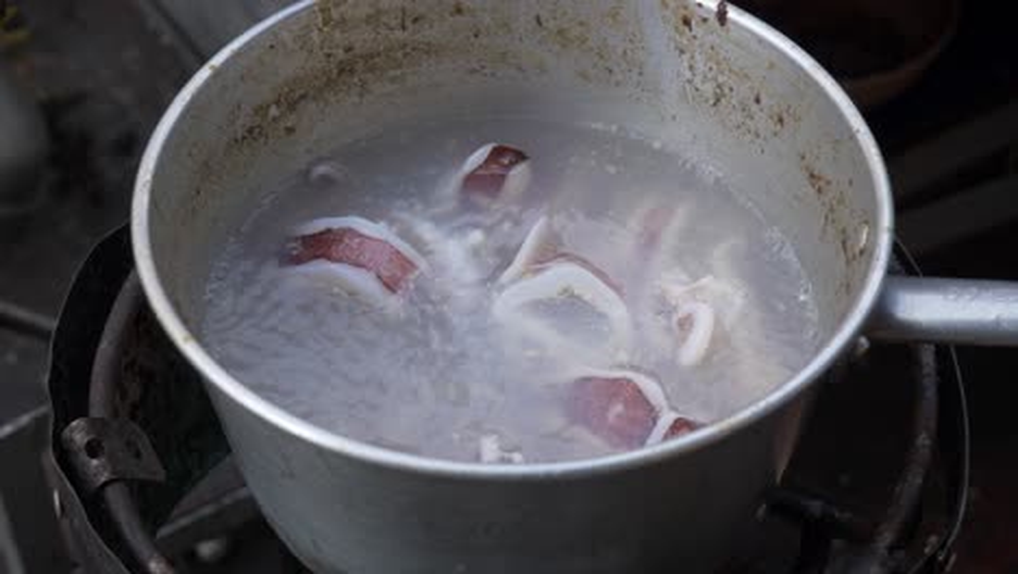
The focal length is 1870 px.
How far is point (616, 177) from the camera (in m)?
0.638
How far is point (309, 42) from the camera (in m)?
0.595
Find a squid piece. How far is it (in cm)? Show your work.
Pixel: (355, 257)
Edges: (292, 240), (416, 275)
Span in pixels = √((416 - 292)² + (275 - 240)²) = 129 px
Physical span ≈ 4.0 cm
Depth = focal length · physical span / span in pixels = 1870 · 4.0 / 129 = 58.0 cm
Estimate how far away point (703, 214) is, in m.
0.622
